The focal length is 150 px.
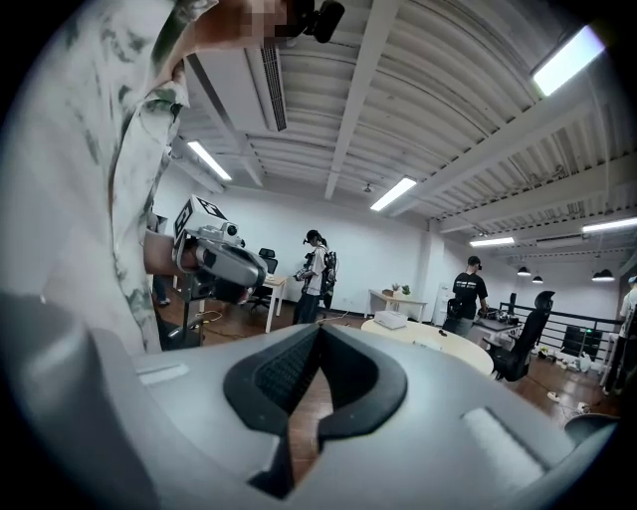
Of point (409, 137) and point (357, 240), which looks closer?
point (409, 137)

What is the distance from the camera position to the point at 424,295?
3508 millimetres

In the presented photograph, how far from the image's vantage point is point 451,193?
7.843 ft

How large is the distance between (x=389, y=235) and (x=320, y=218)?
187.5cm

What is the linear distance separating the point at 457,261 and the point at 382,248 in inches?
108.47

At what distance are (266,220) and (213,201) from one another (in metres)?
1.736

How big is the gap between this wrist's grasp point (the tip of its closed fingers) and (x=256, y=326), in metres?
2.488

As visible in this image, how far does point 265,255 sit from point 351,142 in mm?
2691

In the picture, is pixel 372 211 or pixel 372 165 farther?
pixel 372 211

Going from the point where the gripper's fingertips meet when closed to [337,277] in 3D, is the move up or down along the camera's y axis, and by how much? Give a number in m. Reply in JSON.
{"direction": "down", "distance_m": 0.554}

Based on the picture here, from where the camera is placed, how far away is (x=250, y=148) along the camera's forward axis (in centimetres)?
237.4

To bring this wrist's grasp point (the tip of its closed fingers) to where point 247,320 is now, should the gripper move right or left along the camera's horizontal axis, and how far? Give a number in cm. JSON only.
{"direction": "left", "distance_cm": 120.8}

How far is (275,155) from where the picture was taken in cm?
261.2

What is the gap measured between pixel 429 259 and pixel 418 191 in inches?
81.01

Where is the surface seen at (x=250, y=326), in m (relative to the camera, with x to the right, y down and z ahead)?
(-1.086, 1.131, 2.053)

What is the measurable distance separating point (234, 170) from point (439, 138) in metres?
4.353

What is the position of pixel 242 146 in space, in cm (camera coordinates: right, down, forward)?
(-138.1, -186.1, 214.1)

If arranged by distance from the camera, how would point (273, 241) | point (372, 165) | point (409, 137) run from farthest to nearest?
point (273, 241) → point (372, 165) → point (409, 137)

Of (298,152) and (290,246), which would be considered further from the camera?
(290,246)

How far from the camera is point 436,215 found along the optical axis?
3.526m

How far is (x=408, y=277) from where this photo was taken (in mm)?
3793

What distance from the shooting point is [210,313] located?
2025 mm

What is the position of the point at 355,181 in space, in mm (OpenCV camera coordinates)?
(765, -1557, 3069)

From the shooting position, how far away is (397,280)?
376.3 cm

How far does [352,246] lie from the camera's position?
12.157 feet

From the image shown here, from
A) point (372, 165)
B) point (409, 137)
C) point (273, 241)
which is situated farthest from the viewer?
point (273, 241)

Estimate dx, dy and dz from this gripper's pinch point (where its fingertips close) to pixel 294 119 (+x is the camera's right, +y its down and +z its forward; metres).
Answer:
(-0.365, -1.909, 1.553)
